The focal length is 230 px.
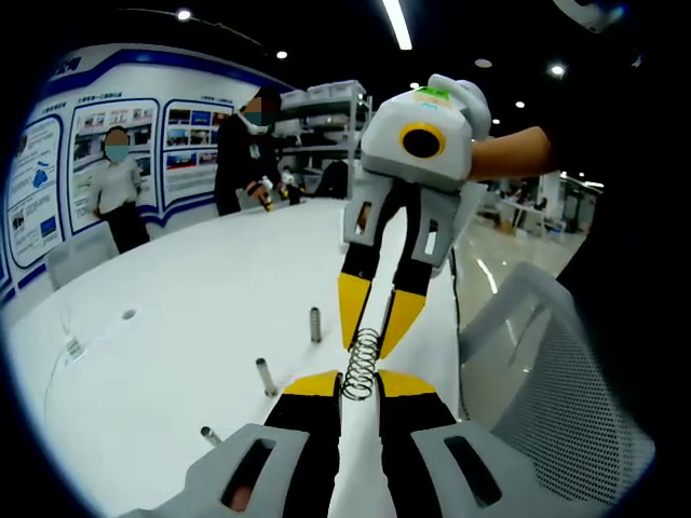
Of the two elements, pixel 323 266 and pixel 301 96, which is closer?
pixel 323 266

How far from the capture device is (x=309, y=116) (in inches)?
97.25

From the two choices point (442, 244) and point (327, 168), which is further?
point (327, 168)

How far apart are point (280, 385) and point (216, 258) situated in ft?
1.610

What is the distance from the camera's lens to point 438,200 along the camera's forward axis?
0.154 metres

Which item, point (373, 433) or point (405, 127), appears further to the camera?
point (373, 433)

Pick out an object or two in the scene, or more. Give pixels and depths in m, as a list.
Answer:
- spring (364,362): 0.134 m

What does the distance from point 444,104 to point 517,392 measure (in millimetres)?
290

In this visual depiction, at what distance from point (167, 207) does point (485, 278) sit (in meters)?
3.226

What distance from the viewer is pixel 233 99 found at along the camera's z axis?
1881 millimetres

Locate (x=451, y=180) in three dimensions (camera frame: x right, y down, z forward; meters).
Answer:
(0.068, -0.058, 0.139)

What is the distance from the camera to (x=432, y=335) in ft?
1.124

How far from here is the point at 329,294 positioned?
44.8cm

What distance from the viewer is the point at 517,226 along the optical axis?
3779 millimetres

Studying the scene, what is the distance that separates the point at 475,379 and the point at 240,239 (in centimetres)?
80.9

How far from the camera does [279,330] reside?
0.337 metres

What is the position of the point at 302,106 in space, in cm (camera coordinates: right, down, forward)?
(-55.2, -176.9, 206.5)

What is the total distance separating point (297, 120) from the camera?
2.964m
